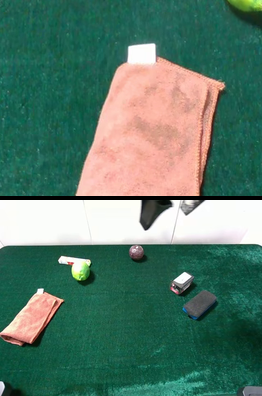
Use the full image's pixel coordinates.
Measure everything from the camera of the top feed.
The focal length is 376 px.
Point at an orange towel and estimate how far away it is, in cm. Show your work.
Location: (148, 156)
Edge pixels: (93, 141), (205, 165)
Apparent span = sqrt((205 - 93)**2 + (165 - 141)**2) = 115 px
Real span ~ 9.3 cm
Depth = focal length * real span / apparent span = 376 * 9.3 / 115 = 30.4 cm
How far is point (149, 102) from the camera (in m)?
0.319
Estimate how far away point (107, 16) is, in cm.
40.0
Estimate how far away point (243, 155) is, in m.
0.319
